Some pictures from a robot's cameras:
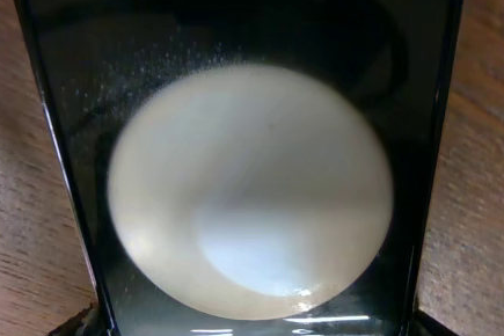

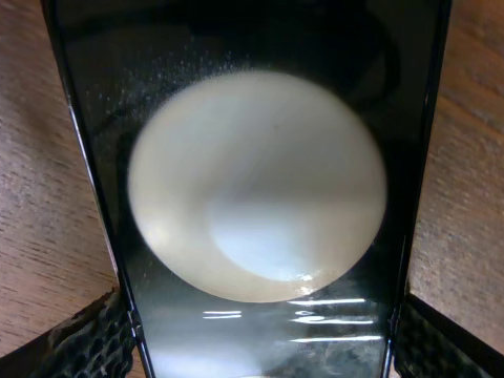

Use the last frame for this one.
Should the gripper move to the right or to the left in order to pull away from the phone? Right.
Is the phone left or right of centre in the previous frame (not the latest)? Left.
